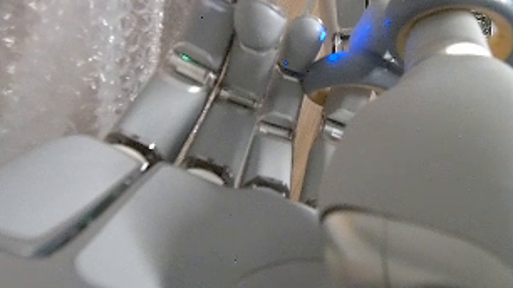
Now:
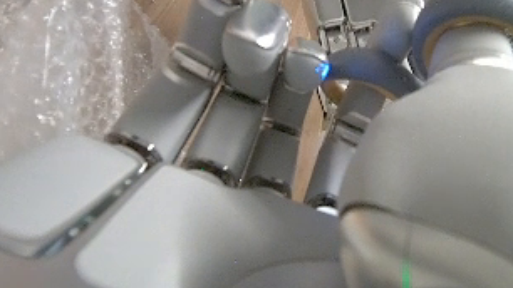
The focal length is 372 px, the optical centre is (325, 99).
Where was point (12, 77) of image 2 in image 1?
[57, 33]
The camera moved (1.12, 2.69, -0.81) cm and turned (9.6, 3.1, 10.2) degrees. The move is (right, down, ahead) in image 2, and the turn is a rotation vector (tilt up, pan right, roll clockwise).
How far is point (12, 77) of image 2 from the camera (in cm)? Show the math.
Match in image 1: (57, 33)
Lens distortion: small
With the camera's turn undone = (57, 33) rotated by (-9.6, -3.1, -10.2) degrees = (24, 146)
Shift in y = 146 - 77 = 69 px
Pixels from centre = 146 - 99 = 47 px
Depth = (focal length * move down - pixels from centre * move ahead) / shift = (372 * 2.69 - 47 * (-0.81)) / 69 = (1000.68 - (-38.07)) / 69 = 1038.75 / 69 = 15.1 cm
